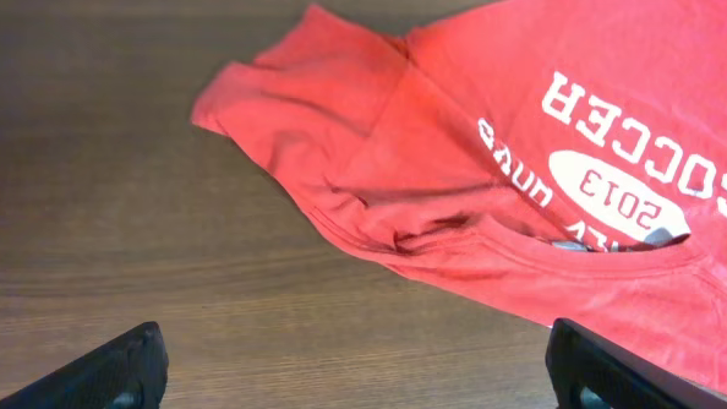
Operator: i need the depth for the point at <175, 369>
(A) 96.7cm (B) 28.7cm (C) 15.6cm (D) 52.6cm
Robot: B
Operator: Looking at this photo, what's the depth of the point at <348, 310>?
(A) 65.5cm (B) 15.1cm (C) 31.5cm (D) 7.3cm
Robot: C
Operator: Which is further off, the point at <191, 285> or the point at <659, 16>?
(A) the point at <659, 16> (B) the point at <191, 285>
Robot: A
Operator: Is the point at <301, 120> less than 20cm away from where the picture was taken?
(A) No (B) Yes
Robot: A
Operator: If I drew a straight line from the point at <348, 310> to the point at <344, 262>, how long would it be?
(A) 6.5cm (B) 3.8cm
Robot: B
Operator: Which one is closer up, the point at <250, 5> or the point at <344, 262>?
(A) the point at <344, 262> (B) the point at <250, 5>
Robot: A
